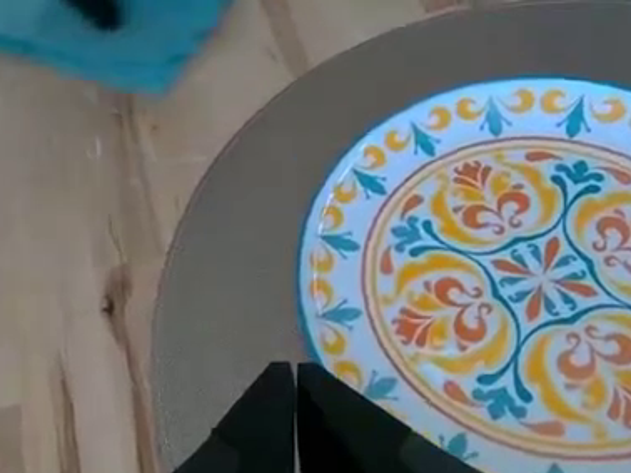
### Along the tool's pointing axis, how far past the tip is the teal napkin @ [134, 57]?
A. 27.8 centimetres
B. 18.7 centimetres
A

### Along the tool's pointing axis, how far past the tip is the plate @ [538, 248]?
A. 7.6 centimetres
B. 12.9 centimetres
B

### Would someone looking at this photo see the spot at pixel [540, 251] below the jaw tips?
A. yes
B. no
B

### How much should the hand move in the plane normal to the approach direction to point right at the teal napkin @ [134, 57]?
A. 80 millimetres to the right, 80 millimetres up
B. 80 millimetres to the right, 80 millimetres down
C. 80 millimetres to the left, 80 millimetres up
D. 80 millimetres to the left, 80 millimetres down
C

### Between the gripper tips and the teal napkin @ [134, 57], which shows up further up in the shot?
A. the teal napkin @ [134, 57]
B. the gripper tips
A

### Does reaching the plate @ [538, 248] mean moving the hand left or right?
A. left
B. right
B

